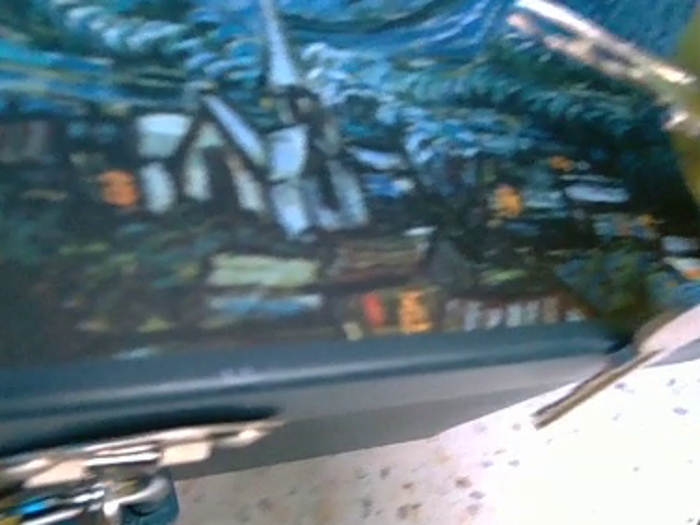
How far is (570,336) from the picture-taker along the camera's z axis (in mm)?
64

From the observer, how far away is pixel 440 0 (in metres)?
0.073

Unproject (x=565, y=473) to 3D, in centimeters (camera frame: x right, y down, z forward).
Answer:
(4.6, 4.6, 15.7)

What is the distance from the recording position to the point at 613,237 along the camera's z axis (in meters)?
0.072

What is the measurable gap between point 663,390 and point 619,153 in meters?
0.125

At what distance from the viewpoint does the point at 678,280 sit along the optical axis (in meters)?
0.074

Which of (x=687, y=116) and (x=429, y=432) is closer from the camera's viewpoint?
(x=687, y=116)

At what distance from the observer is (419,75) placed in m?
0.068

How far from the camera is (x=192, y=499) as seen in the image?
0.116 m

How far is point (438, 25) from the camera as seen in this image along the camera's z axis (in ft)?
0.236

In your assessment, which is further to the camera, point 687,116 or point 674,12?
point 674,12

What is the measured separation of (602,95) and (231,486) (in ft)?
0.272

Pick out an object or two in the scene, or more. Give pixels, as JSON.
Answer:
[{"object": "Starry Night box", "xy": [183, 157]}, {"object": "padlock", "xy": [67, 514]}]

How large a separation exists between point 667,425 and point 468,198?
0.141 meters

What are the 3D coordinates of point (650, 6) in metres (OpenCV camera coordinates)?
(0.037, -0.032, 0.093)

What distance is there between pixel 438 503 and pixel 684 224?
0.081 meters

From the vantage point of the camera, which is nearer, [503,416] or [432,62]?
[432,62]

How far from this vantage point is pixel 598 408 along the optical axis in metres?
0.170
